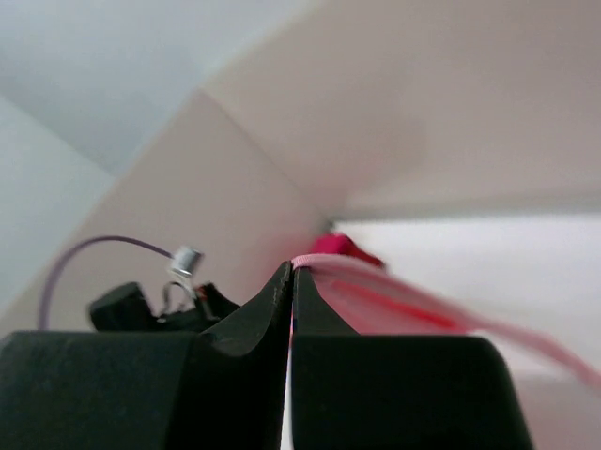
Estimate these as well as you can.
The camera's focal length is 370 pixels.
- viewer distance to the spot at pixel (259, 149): 101.7 cm.
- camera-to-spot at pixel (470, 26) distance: 49.8 cm.
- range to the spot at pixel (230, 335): 7.8 cm.
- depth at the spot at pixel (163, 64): 91.6 cm.
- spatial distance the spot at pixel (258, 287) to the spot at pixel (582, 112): 79.5 cm.
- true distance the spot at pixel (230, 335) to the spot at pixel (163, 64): 100.0 cm.
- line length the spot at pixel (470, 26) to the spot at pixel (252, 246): 71.0 cm.
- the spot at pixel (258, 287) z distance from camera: 101.1 cm.
